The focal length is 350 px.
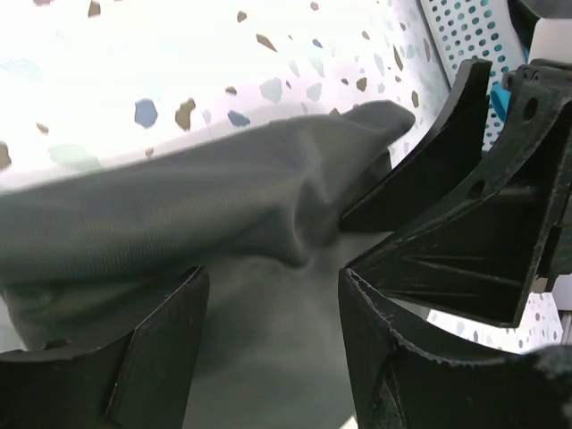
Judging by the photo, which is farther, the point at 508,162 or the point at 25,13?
the point at 25,13

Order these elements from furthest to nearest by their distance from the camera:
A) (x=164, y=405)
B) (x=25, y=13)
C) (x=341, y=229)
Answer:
(x=341, y=229) > (x=25, y=13) > (x=164, y=405)

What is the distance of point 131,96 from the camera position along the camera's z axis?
17.4 cm

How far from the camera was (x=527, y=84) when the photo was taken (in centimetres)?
11.9

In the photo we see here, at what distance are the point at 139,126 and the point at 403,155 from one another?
0.246 metres

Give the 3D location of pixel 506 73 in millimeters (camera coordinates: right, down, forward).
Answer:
(109, -73, 175)

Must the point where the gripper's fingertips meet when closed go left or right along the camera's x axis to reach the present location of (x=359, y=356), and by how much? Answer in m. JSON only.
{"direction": "right", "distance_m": 0.029}

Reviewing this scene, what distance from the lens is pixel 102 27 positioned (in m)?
0.168

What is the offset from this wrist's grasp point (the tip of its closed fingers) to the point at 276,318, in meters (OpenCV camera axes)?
(0.000, 0.030, 0.039)

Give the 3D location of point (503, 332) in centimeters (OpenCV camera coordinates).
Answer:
(27.5, 14.9, 44.8)

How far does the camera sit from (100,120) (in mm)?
163

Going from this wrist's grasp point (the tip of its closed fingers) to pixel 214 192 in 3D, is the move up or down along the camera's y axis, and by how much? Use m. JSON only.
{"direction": "up", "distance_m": 0.034}

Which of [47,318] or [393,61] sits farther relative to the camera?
[393,61]

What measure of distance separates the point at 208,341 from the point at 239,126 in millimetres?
126

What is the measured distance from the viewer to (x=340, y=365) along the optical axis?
21.2 centimetres

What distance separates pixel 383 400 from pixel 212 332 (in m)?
0.104

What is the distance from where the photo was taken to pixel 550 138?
11.6cm

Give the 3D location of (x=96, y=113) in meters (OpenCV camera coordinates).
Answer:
(-0.092, -0.049, 0.162)

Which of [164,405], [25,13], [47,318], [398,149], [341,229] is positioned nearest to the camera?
[164,405]

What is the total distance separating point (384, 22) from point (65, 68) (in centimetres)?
30.0

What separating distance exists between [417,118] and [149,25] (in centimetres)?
27.6

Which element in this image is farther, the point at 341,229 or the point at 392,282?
the point at 341,229

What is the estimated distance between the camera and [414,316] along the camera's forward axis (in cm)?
9.3

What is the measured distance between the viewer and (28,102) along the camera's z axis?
5.72 inches

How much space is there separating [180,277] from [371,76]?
0.879ft

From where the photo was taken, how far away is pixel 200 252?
149mm

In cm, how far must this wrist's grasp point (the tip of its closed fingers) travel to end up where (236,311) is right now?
3.8
